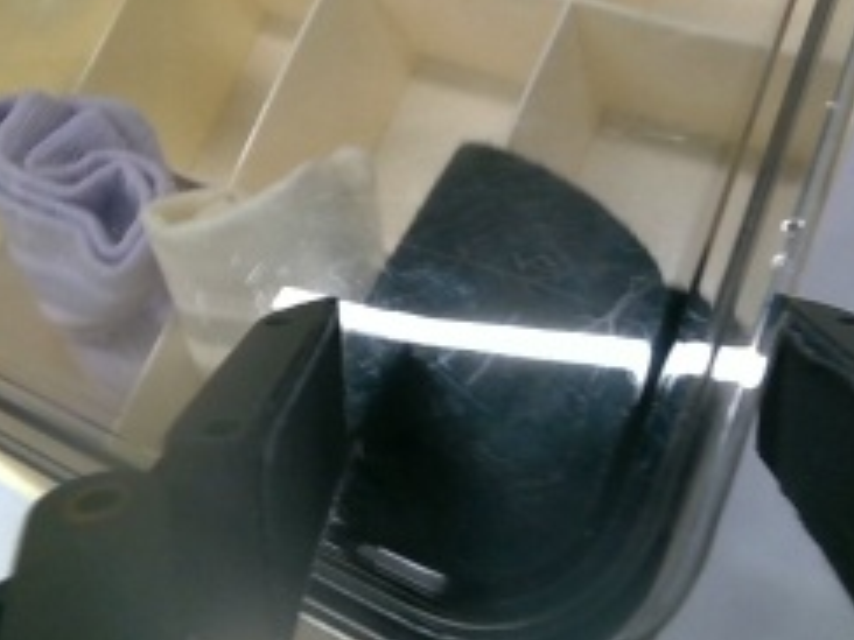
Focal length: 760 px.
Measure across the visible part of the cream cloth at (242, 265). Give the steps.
Physical size: about 4.5 cm
Edges: (168, 288), (380, 225)
Size in the image = sqrt((380 - 168)^2 + (288 - 225)^2) = 221 px
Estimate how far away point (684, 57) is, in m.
0.15
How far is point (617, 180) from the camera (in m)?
0.19
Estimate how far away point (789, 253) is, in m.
0.09
